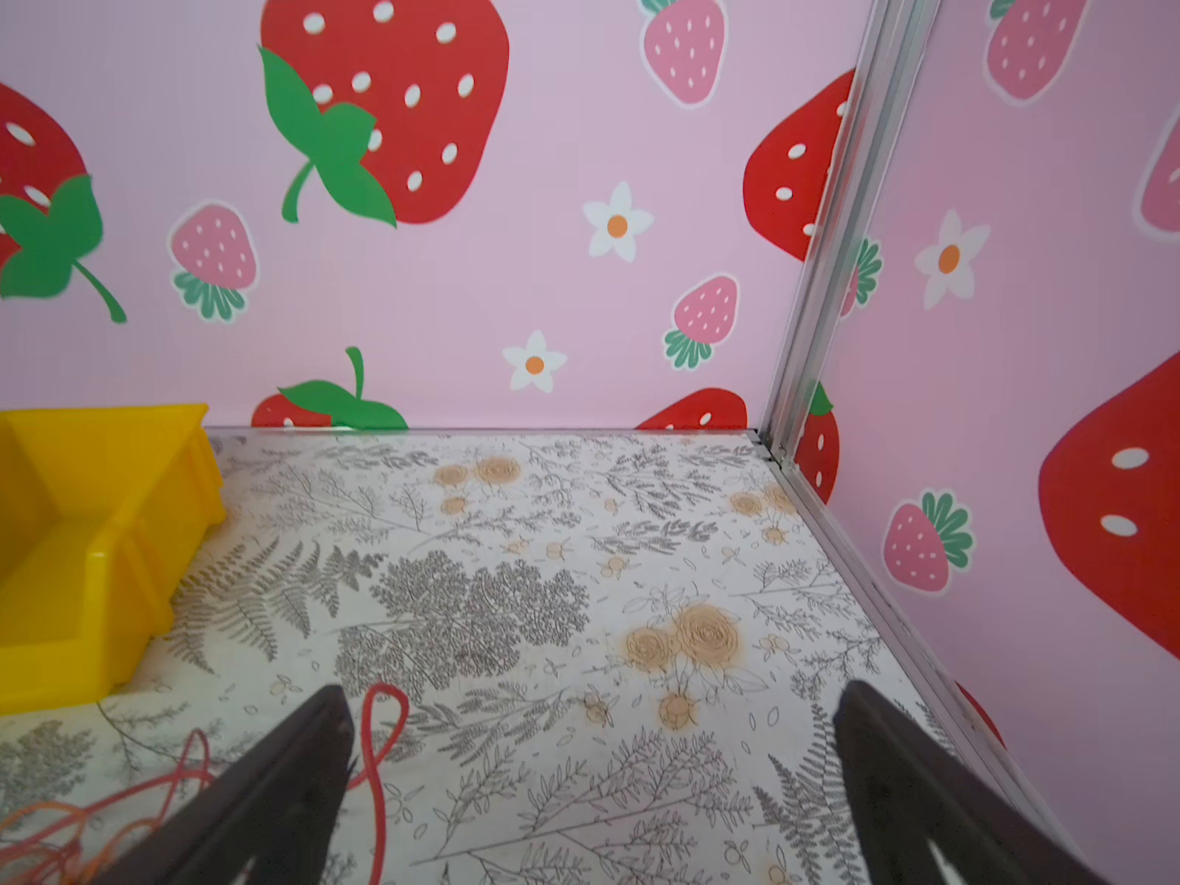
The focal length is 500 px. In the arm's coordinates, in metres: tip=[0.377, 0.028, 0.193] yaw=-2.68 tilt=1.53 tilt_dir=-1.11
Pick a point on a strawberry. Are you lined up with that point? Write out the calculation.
Strawberry: pixel (1175, 481)
Going straight down, the gripper lands: below the image
Error right in the image ≈ 0.273 m
Error up in the image ≈ 0.130 m
Image right, in the arm's axes = (cos(yaw), sin(yaw)) = (cos(-2.68), sin(-2.68)) = (-0.895, -0.445)
Image up, in the arm's axes = (-sin(yaw), cos(yaw)) = (0.445, -0.895)
Move = error right * image right + error up * image up = 0.273 * (-0.895, -0.445) + 0.130 * (0.445, -0.895) = (-0.186, -0.238) m
Goal = tip + move = (0.377, 0.028) + (-0.186, -0.238) = (0.191, -0.210) m
Distance to move = sqrt((-0.186)^2 + (-0.238)^2) = 0.302 m
Lined up (within 0.02 m)? 0.302 >= 0.02, so no
